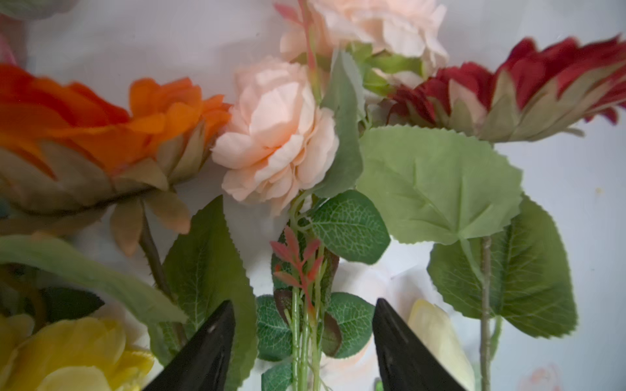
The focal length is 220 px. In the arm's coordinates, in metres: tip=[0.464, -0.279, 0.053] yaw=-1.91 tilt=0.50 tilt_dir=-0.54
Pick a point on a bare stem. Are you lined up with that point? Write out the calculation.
Bare stem: pixel (485, 333)
Spot straight below the gripper: (303, 296)
Gap right in the image ≈ 0.106 m
Gap up in the image ≈ -0.027 m
Image right, in the arm's axes = (cos(yaw), sin(yaw)) = (cos(-1.91), sin(-1.91)) = (-0.333, -0.943)
Image up, in the arm's axes = (-sin(yaw), cos(yaw)) = (0.943, -0.333)
Move = gap right × image right + gap up × image up = 0.106 × (-0.333, -0.943) + (-0.027) × (0.943, -0.333) = (-0.061, -0.091) m
Goal = tip + move = (0.464, -0.279) + (-0.061, -0.091) = (0.403, -0.370) m
Length of the move = √((-0.061)² + (-0.091)²) = 0.110 m
Lined up (within 0.02 m)? 0.110 ≥ 0.02, so no
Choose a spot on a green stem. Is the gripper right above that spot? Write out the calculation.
Green stem: pixel (499, 318)
Spot straight below the gripper: (303, 296)
Gap right in the image ≈ 0.116 m
Gap up in the image ≈ -0.020 m
Image right, in the arm's axes = (cos(yaw), sin(yaw)) = (cos(-1.91), sin(-1.91)) = (-0.333, -0.943)
Image up, in the arm's axes = (-sin(yaw), cos(yaw)) = (0.943, -0.333)
Move = gap right × image right + gap up × image up = 0.116 × (-0.333, -0.943) + (-0.020) × (0.943, -0.333) = (-0.057, -0.103) m
Goal = tip + move = (0.464, -0.279) + (-0.057, -0.103) = (0.407, -0.382) m
Length of the move = √((-0.057)² + (-0.103)²) = 0.118 m
Lined up (within 0.02 m)? 0.118 ≥ 0.02, so no
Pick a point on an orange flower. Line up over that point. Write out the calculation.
Orange flower: pixel (96, 132)
Spot straight below the gripper: (303, 296)
Gap right in the image ≈ -0.060 m
Gap up in the image ≈ 0.066 m
Image right, in the arm's axes = (cos(yaw), sin(yaw)) = (cos(-1.91), sin(-1.91)) = (-0.333, -0.943)
Image up, in the arm's axes = (-sin(yaw), cos(yaw)) = (0.943, -0.333)
Move = gap right × image right + gap up × image up = -0.060 × (-0.333, -0.943) + 0.066 × (0.943, -0.333) = (0.082, 0.035) m
Goal = tip + move = (0.464, -0.279) + (0.082, 0.035) = (0.546, -0.244) m
Length of the move = √(0.082² + 0.035²) = 0.089 m
Lined up before the move (within 0.02 m)? 0.089 ≥ 0.02, so no
